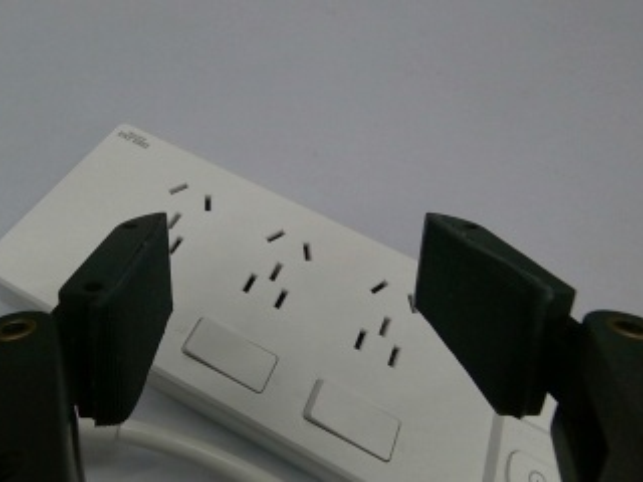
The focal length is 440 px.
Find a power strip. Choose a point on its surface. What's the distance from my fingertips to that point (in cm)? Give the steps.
Where the fingertips would meet: pixel (304, 270), depth ≈ 11.4 cm
Power strip: pixel (300, 352), depth ≈ 14.6 cm
Ahead = object depth − fingertip depth = 14.6 − 11.4 = 3.2 cm
Right of the fingertips ≈ 0.1 cm
Down from the fingertips ≈ 3.0 cm
Total distance = √(ahead² + right² + down²) = √(3.2² + 0.1² + 3.0²) = 4.4 cm
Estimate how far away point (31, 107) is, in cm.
21.8
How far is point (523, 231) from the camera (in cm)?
22.1
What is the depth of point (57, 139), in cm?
21.0
